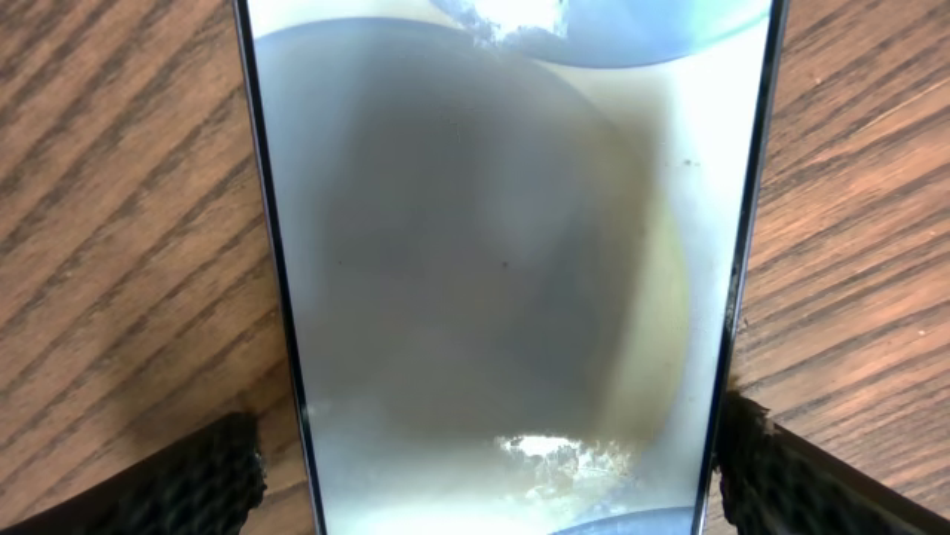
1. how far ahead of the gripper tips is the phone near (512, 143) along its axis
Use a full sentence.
The gripper's remaining advance to be level with the phone near (512, 143) is 0.3 inches.
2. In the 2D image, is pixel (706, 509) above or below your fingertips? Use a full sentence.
In the 2D image, pixel (706, 509) is below the fingertips.
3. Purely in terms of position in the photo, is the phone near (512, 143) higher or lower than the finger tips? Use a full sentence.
The phone near (512, 143) is higher in the photo.
